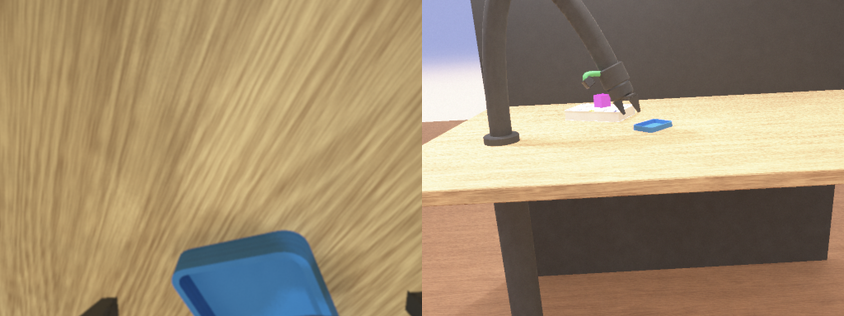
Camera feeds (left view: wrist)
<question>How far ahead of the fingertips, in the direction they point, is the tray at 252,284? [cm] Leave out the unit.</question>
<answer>6.0</answer>
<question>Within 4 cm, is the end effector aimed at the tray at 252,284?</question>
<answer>yes</answer>
